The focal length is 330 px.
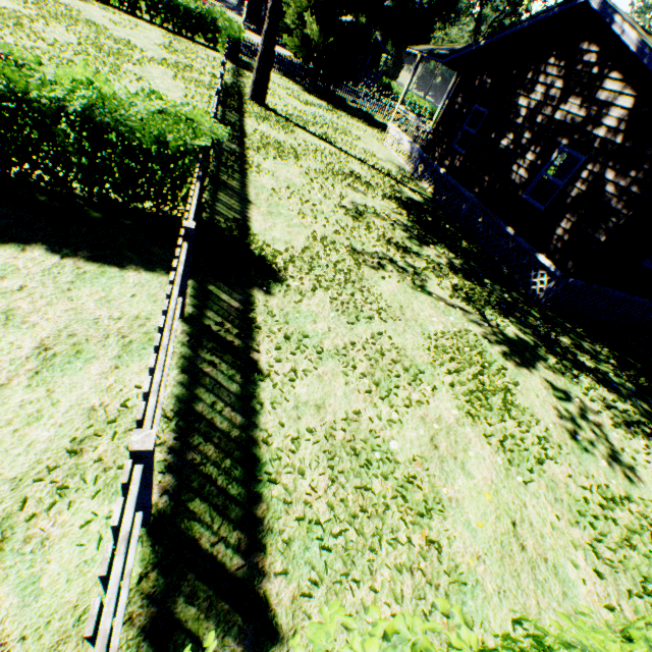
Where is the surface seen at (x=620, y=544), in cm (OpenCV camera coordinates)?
(386, 286, 427)

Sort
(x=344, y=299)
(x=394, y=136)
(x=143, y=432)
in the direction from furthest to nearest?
(x=394, y=136) → (x=344, y=299) → (x=143, y=432)

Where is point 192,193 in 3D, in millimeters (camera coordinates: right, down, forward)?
(-1690, -1677, 4113)

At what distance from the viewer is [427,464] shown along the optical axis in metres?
4.16

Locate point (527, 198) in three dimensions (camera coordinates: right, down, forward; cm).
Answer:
(634, -403, 1027)

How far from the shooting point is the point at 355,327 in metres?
5.67

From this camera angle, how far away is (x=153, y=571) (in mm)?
2525

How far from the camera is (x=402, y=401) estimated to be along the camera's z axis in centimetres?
479

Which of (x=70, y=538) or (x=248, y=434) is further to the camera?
(x=248, y=434)

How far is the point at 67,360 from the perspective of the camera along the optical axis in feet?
11.4

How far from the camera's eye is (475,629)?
3.02 meters

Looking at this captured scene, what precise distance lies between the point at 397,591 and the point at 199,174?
578 centimetres

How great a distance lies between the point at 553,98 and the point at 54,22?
18.6 metres

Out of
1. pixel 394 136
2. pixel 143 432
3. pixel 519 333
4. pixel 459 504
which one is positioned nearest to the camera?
pixel 143 432

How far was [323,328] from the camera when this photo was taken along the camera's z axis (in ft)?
17.5

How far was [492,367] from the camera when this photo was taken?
249 inches

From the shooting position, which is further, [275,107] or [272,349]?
[275,107]

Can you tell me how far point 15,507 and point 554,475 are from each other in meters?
6.27

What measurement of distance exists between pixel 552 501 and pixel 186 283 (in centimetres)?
565

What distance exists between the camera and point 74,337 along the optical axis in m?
3.68

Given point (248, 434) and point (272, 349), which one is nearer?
point (248, 434)

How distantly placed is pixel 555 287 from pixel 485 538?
8023 millimetres

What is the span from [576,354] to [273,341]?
7710mm
